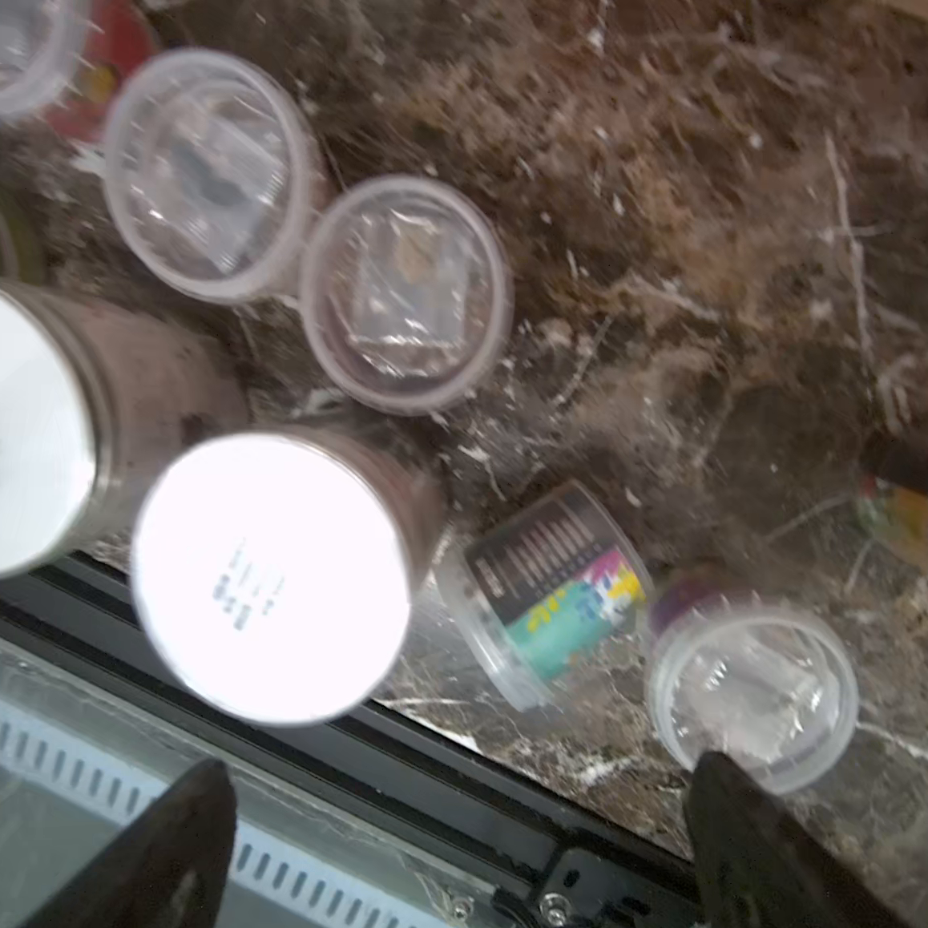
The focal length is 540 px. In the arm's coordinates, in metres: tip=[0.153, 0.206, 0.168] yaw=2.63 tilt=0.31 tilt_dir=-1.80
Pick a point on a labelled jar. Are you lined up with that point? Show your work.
Labelled jar: at (546, 586)
Spot straight below the gripper: (490, 575)
Error right in the image ≈ 0.021 m
Error up in the image ≈ -0.003 m
Image right, in the arm's axes = (cos(yaw), sin(yaw)) = (cos(2.63), sin(2.63)) = (-0.872, 0.490)
Image up, in the arm's axes = (-sin(yaw), cos(yaw)) = (-0.490, -0.872)
Move = error right × image right + error up × image up = 0.021 × (-0.872, 0.490) + (-0.003) × (-0.490, -0.872) = (-0.017, 0.013) m
New position = tip + move = (0.153, 0.206) + (-0.017, 0.013) = (0.136, 0.219) m
Distance to move = √((-0.017)² + 0.013²) = 0.021 m
Lined up (within 0.02 m)? 0.021 ≥ 0.02, so no
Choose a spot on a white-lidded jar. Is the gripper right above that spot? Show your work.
White-lidded jar: at (7, 405)
Spot straight below the gripper: (490, 575)
Error right in the image ≈ -0.134 m
Error up in the image ≈ 0.058 m
Image right, in the arm's axes = (cos(yaw), sin(yaw)) = (cos(2.63), sin(2.63)) = (-0.872, 0.490)
Image up, in the arm's axes = (-sin(yaw), cos(yaw)) = (-0.490, -0.872)
Move = error right × image right + error up × image up = -0.134 × (-0.872, 0.490) + 0.058 × (-0.490, -0.872) = (0.088, -0.116) m
New position = tip + move = (0.153, 0.206) + (0.088, -0.116) = (0.241, 0.090) m
Distance to move = √(0.088² + (-0.116)²) = 0.146 m
Lined up (within 0.02 m)? 0.146 ≥ 0.02, so no
